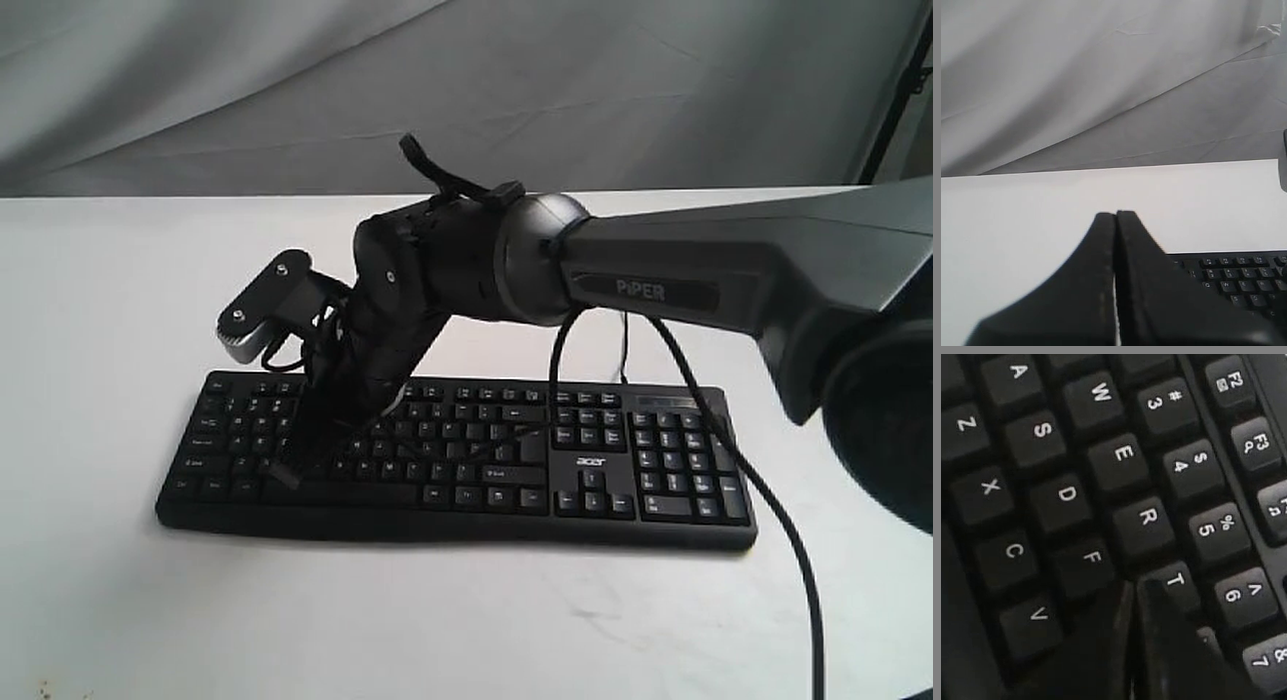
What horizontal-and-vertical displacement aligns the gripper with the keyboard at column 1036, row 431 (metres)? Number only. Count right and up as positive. -0.026, 0.043
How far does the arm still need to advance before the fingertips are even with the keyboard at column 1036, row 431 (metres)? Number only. 0.038
